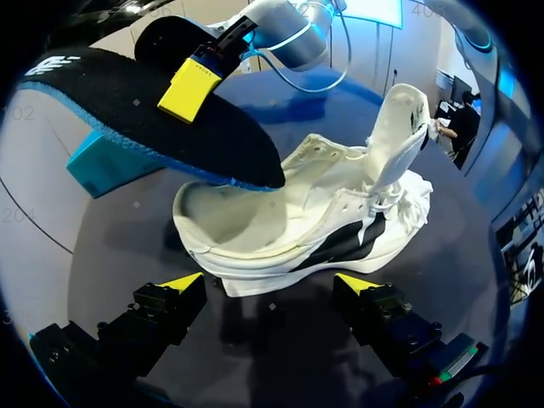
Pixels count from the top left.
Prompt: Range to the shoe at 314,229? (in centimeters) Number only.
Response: 11.0

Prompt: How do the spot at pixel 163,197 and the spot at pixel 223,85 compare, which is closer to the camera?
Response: spot at pixel 163,197

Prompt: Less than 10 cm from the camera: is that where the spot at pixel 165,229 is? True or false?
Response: false

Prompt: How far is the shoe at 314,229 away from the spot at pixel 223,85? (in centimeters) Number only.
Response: 77.7

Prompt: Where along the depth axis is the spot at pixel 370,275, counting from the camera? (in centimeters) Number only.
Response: 17.0

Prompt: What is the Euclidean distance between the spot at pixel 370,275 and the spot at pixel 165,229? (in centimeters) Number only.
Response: 28.2

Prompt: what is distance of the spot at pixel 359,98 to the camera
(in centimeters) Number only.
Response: 43.2

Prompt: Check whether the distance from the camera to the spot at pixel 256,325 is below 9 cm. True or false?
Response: false

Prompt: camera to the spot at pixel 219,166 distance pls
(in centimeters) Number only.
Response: 7.8

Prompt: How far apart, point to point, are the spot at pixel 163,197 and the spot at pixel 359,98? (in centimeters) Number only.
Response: 58.6

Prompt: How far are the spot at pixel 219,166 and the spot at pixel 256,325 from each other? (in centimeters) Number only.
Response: 16.1

